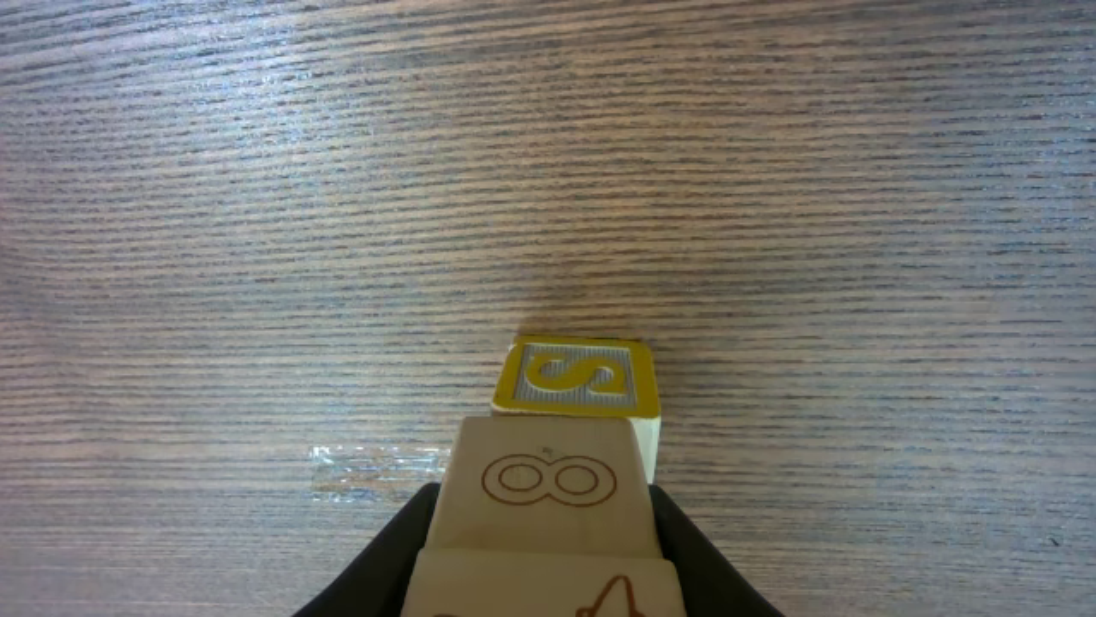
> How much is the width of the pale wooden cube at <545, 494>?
1 inch.
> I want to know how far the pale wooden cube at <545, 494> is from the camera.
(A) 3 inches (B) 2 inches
A
